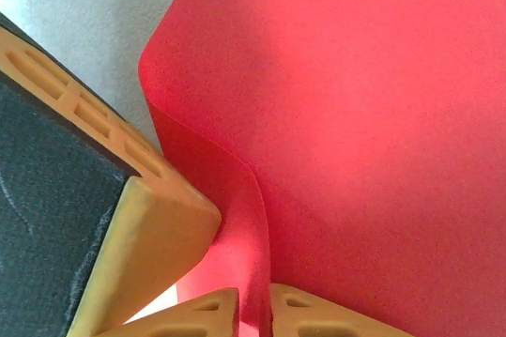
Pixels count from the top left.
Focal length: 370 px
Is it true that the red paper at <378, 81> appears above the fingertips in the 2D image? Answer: Yes.
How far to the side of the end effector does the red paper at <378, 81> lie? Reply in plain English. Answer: Approximately 0.9 inches right.
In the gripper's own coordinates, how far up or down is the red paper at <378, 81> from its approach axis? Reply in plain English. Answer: 2.2 inches up in the tool frame.
